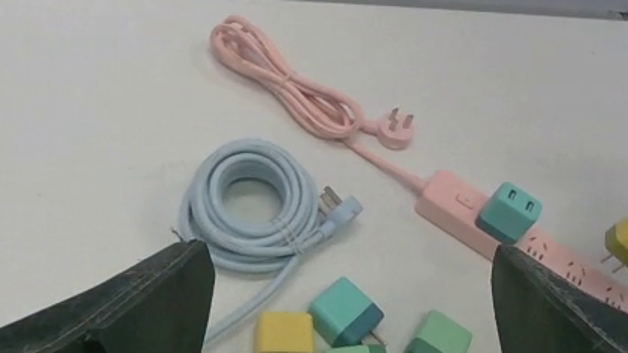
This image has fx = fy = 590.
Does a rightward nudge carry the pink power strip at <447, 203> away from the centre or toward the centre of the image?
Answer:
away from the centre
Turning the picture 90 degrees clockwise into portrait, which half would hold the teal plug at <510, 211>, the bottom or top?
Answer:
bottom
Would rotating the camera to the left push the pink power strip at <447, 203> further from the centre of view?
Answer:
yes
